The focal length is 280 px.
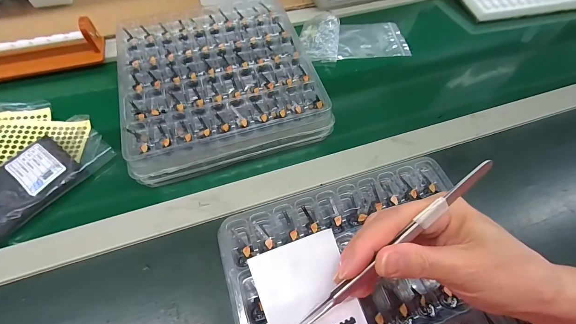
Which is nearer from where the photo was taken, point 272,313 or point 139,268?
point 272,313

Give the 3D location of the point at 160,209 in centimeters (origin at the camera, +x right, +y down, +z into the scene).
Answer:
(-15.5, 5.8, 33.9)

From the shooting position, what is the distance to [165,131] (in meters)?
0.34

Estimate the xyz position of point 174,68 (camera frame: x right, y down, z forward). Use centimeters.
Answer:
(-15.8, -13.0, 38.5)

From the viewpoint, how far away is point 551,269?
170 millimetres

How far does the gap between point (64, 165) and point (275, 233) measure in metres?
0.29

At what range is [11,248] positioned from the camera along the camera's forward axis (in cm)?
31.0

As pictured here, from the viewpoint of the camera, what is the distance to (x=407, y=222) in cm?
16.9

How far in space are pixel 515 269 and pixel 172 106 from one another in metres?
0.37

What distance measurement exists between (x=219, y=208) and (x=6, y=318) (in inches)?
9.31

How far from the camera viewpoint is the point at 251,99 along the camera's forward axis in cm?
36.2

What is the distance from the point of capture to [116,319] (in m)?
0.28

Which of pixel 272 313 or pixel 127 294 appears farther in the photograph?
pixel 127 294

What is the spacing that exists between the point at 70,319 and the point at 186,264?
0.401ft

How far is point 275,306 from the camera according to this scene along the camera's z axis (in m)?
0.18

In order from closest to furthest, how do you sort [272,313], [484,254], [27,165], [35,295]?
1. [484,254]
2. [272,313]
3. [35,295]
4. [27,165]

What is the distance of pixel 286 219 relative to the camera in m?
0.29

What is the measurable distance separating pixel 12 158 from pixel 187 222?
0.861ft

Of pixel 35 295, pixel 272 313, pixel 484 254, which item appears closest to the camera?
pixel 484 254

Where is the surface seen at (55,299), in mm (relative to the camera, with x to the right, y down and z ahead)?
(-243, 143, 292)

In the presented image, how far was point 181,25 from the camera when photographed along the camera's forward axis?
1.408ft

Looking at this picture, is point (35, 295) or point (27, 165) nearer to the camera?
point (35, 295)

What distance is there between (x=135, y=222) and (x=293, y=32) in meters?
0.34
